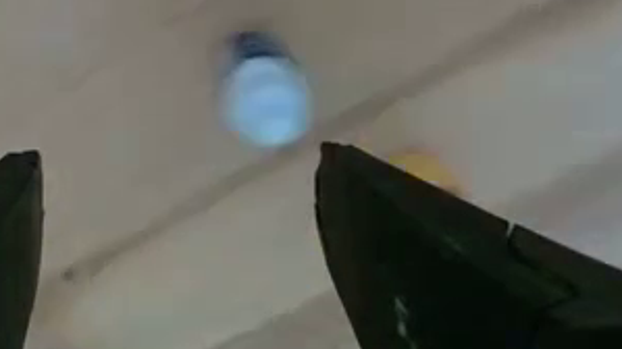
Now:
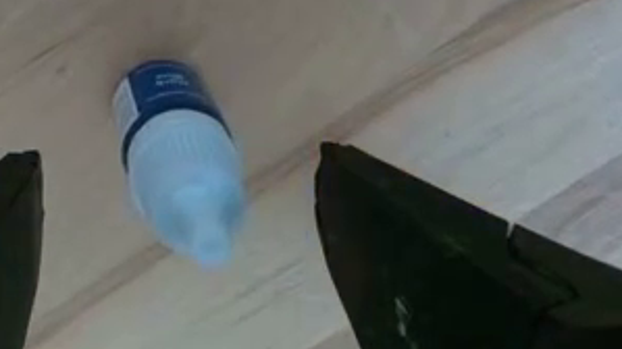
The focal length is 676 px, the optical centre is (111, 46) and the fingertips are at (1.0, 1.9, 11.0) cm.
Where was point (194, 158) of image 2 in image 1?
[270, 109]
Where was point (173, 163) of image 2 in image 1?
[253, 111]
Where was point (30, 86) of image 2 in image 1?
[160, 42]
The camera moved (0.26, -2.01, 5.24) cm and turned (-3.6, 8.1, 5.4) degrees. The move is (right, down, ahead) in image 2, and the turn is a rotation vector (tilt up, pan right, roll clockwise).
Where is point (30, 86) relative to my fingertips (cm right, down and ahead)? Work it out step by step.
Match in image 1: (160, 42)
Lens distortion: small
With the camera's turn undone = (160, 42) rotated by (3.6, -8.1, -5.4) degrees = (62, -1)
Shift in y = -1 − 86 = -87 px
Pixels from centre = -1 − 46 = -47 px
Depth = (focal length × move down − pixels from centre × move ahead) / shift = (676 × (-2.01) − (-47) × 5.24) / (-87) = (-1358.76 − (-246.28)) / (-87) = -1112.48 / (-87) = 12.8 cm
Right of the camera = (x − centre x) × depth / focal length = (30 − 111) × 12.8 / 676 = -1.5 cm
Down from the camera = (y − centre y) × depth / focal length = (86 − 46) × 12.8 / 676 = 0.8 cm
Offset = (right, down, depth) − fingertips = (-1.5, 0.8, 12.8) − (1.0, 1.9, 11.0) = (-2.5, -1.1, 1.8) cm
Between the fingers? no
